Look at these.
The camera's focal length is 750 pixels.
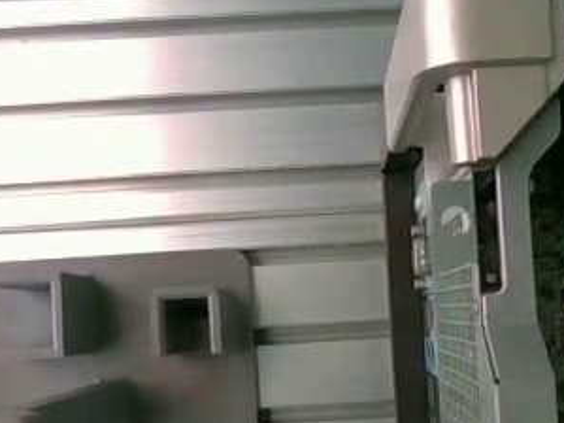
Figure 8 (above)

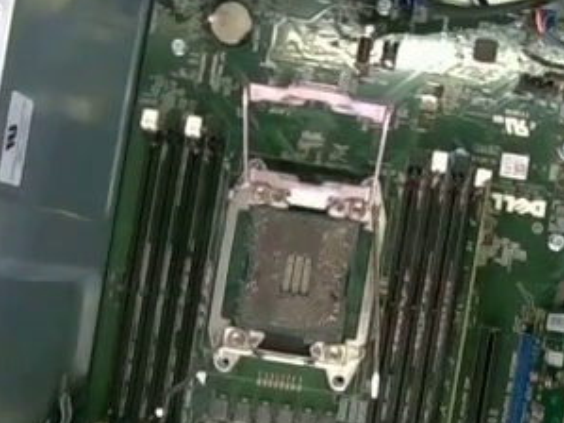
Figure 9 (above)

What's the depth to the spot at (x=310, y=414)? 34.7 centimeters.
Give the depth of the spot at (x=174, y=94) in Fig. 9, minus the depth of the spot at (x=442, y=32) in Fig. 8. 16.1 centimeters.
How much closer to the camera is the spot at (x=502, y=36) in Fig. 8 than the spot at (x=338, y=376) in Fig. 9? 14.4 centimeters.
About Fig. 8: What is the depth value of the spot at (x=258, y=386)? 36.9 centimeters.
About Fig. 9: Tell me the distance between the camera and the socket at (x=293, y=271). 35.9 centimeters.
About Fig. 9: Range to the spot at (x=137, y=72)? 37.6 centimeters.
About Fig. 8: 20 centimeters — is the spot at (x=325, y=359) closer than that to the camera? No.
